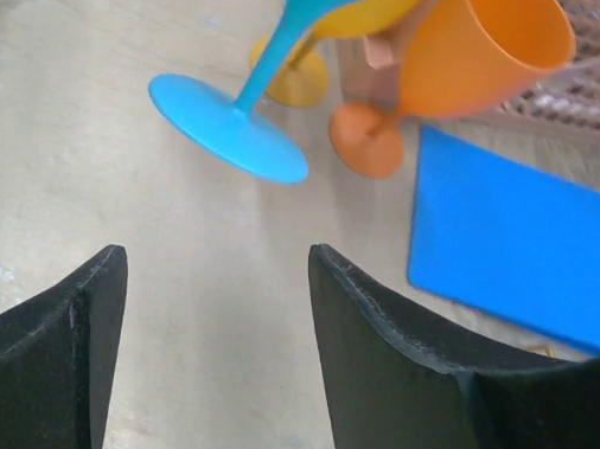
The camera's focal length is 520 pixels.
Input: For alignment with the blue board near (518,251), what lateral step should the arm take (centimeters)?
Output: 26.0 cm right to line up with the blue board near (518,251).
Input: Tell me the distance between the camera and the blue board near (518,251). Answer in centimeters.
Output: About 44.7 cm.
